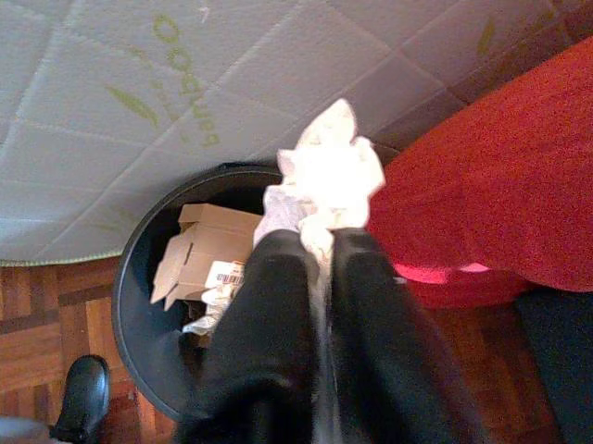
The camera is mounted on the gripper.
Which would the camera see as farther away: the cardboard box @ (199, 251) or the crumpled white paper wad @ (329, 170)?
I'd go with the cardboard box.
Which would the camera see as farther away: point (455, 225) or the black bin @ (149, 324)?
I'd go with the black bin @ (149, 324).
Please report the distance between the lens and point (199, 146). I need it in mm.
Point (199, 146) sits about 388 millimeters away.
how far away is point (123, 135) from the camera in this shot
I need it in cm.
I'd say 33 centimeters.
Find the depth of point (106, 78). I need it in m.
About 0.26 meters.
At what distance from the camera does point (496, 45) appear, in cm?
Roughly 34 centimeters.
